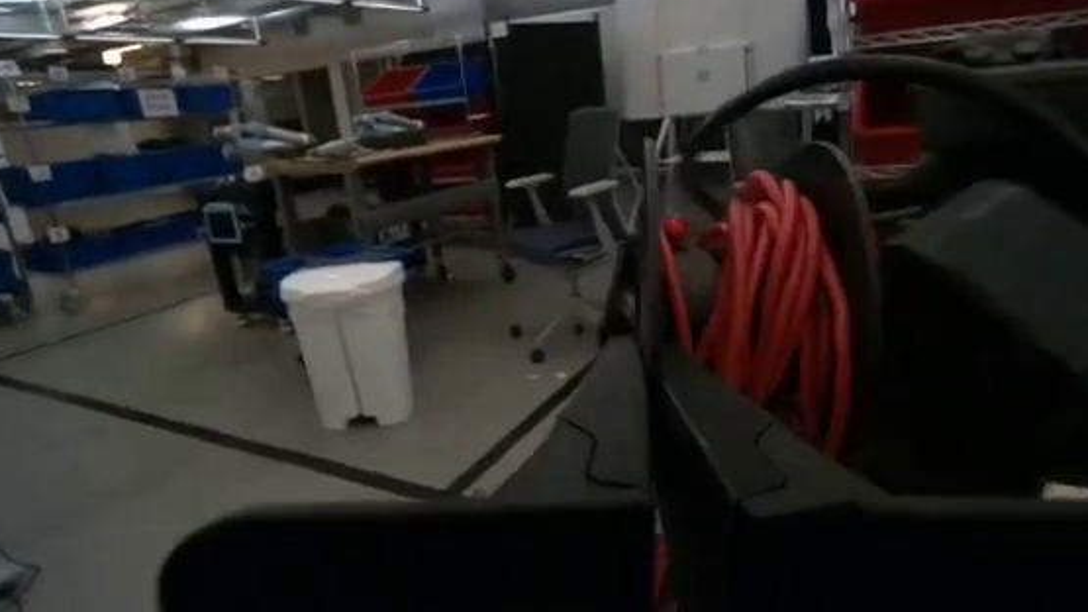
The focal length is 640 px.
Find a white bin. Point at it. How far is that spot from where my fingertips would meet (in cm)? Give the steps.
Where the fingertips would meet: pixel (658, 375), depth ≈ 11.0 cm
White bin: pixel (346, 301), depth ≈ 232.9 cm
Forward = object depth - fingertip depth = 232.9 - 11.0 = 221.9 cm
Right of the fingertips ≈ -94.5 cm
Down from the fingertips ≈ 11.6 cm
Total distance = √(forward² + right² + down²) = √(221.9² + (-94.5)² + 11.6²) = 241.5 cm
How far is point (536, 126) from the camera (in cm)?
449.5
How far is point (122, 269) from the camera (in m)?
4.715
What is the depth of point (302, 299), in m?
2.329
